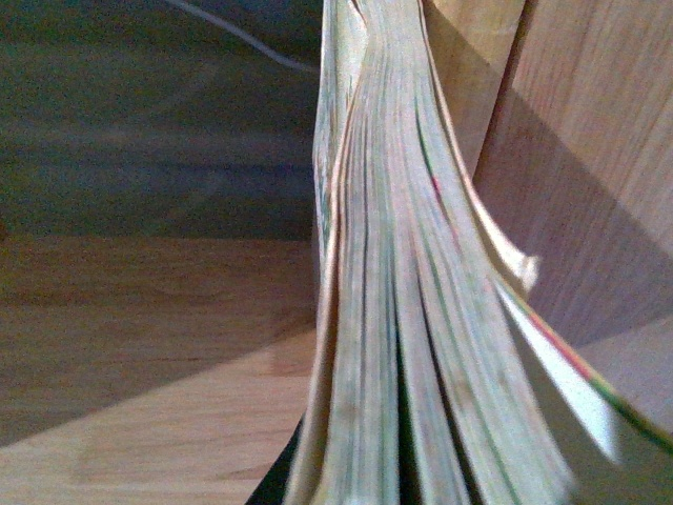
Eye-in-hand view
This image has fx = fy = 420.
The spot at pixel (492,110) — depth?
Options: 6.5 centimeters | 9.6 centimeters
9.6 centimeters
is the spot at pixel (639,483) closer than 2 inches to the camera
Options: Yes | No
No
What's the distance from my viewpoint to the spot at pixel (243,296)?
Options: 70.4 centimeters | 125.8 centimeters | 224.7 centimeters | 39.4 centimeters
39.4 centimeters
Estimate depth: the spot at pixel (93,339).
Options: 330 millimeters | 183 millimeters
330 millimeters
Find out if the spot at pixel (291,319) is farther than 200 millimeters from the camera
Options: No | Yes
Yes
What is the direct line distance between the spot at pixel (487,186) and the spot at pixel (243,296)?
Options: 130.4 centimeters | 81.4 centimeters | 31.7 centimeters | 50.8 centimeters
31.7 centimeters
